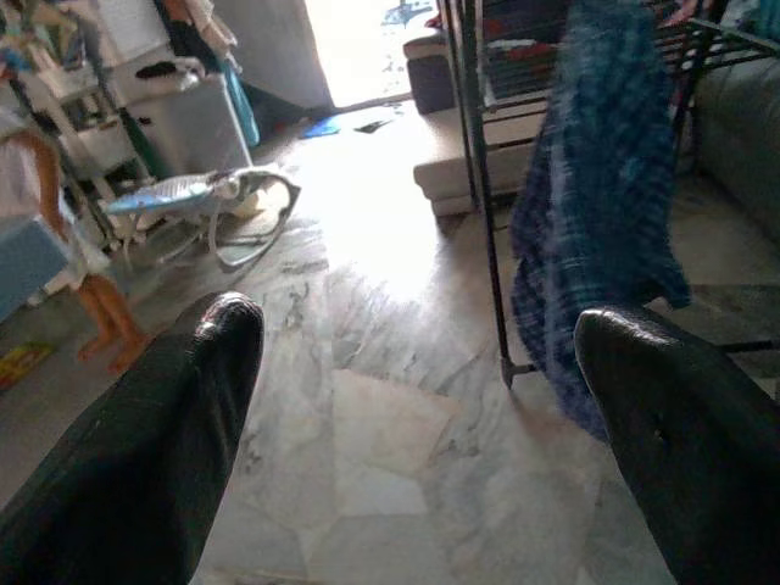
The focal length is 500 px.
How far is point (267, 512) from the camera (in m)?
0.86
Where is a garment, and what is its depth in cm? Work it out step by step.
Pixel: (591, 212)
Opposite edges: (512, 221), (668, 218)
Apparent span = sqrt((668 - 512)^2 + (221 - 218)^2) = 156 px
Actual span: about 13.1 cm
Depth = focal length * actual span / apparent span = 500 * 13.1 / 156 = 42.0 cm
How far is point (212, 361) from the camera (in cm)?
7.3
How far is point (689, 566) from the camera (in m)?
0.07
